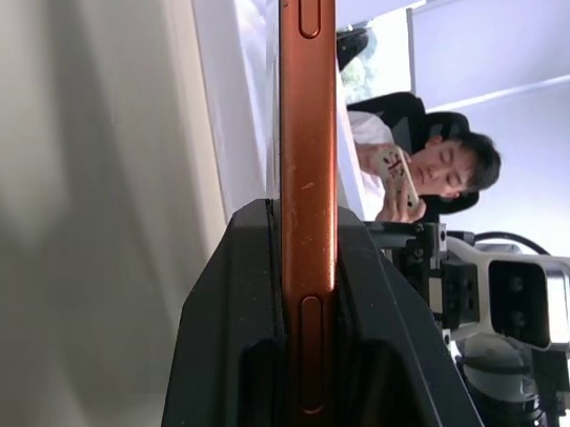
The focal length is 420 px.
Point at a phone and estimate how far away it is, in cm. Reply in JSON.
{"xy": [390, 163], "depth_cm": 94.3}
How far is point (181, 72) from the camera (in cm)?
18.5
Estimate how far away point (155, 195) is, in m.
0.144
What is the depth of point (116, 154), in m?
0.129
